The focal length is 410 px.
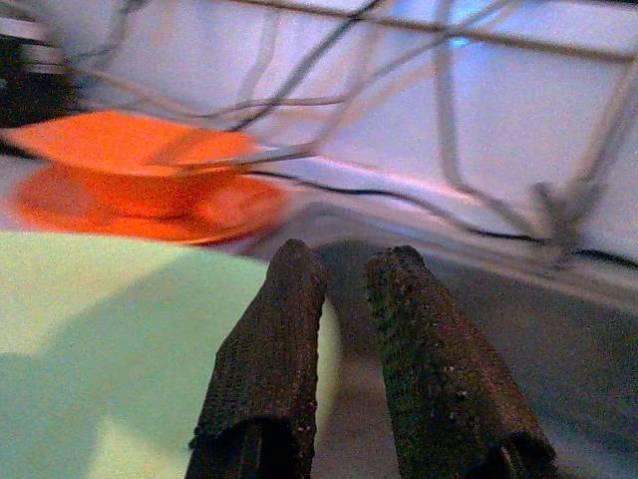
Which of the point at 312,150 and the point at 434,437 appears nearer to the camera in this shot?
the point at 434,437

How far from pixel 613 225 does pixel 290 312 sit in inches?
19.62

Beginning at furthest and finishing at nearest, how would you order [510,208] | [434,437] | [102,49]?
[102,49] > [510,208] > [434,437]

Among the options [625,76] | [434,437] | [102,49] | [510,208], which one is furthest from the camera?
[102,49]

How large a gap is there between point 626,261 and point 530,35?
266 millimetres

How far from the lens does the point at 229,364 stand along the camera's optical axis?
6.4cm

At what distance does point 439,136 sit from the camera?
0.457 m

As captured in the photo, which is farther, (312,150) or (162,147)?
(312,150)

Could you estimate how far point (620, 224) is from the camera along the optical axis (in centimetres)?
44.0

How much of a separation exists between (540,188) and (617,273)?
14.8 cm

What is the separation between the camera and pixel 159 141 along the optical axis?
1.389ft

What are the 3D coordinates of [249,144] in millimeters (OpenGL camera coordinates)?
(-74, 95, -419)

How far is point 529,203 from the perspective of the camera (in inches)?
17.66

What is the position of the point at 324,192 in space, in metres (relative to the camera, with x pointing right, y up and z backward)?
(0.005, 0.053, -0.498)

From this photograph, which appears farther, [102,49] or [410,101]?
[102,49]

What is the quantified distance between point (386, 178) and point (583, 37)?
0.772 feet

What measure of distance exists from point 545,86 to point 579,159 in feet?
0.276

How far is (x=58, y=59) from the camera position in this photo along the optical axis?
1.823 ft

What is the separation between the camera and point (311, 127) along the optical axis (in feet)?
1.647

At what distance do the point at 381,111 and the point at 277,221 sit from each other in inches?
7.44

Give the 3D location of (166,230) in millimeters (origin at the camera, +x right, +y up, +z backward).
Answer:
(-127, 4, -330)

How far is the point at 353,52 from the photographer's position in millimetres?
445

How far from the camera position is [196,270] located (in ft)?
0.773
